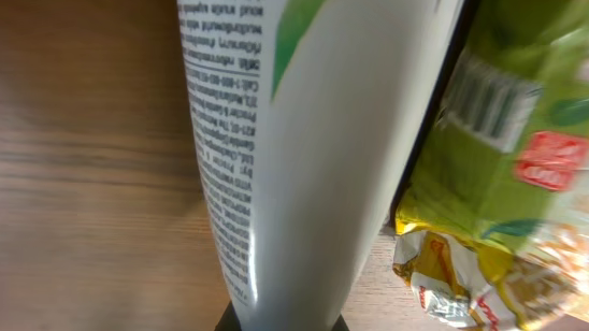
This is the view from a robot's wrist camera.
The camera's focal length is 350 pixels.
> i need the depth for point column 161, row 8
About 0.119 m
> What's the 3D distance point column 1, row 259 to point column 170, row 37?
About 0.188 m
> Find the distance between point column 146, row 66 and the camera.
About 0.131 m
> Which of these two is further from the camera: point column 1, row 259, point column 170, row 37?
Point column 1, row 259
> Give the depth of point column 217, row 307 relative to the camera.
About 0.217 m
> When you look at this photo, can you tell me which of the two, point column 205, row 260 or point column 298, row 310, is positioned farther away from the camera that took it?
Point column 205, row 260
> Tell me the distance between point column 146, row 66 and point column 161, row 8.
About 0.023 m
